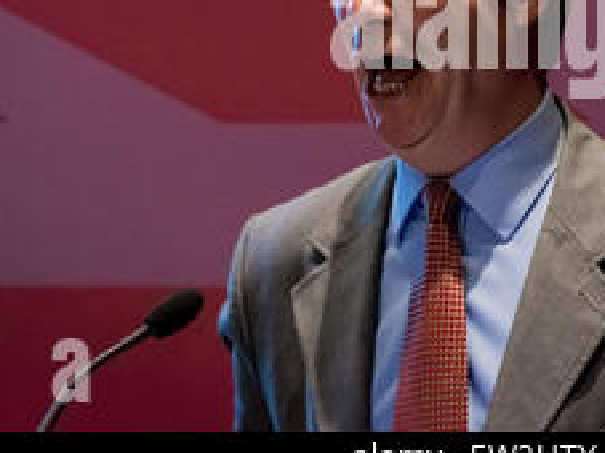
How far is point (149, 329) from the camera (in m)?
2.88
